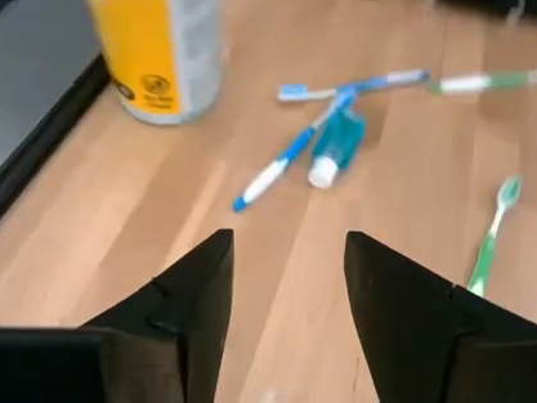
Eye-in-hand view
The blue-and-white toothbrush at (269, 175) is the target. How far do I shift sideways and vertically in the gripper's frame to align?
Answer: Right: 0.7cm; down: 7.5cm
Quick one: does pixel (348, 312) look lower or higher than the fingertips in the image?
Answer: Lower
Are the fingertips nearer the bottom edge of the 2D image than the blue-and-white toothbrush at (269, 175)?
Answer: Yes
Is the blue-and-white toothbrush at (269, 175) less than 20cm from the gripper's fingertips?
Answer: No
